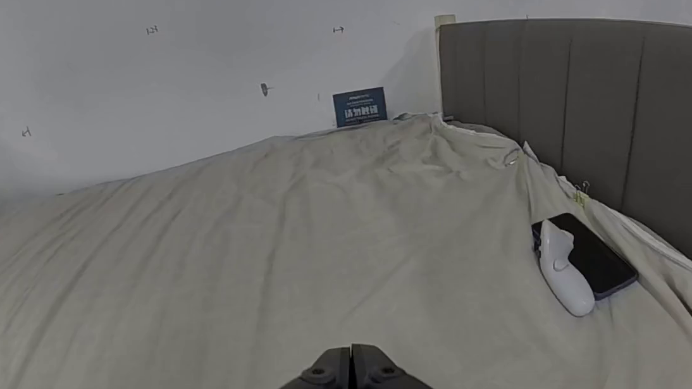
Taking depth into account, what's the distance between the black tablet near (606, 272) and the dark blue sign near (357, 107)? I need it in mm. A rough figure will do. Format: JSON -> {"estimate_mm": 984}
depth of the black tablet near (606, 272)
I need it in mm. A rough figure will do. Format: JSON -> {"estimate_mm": 374}
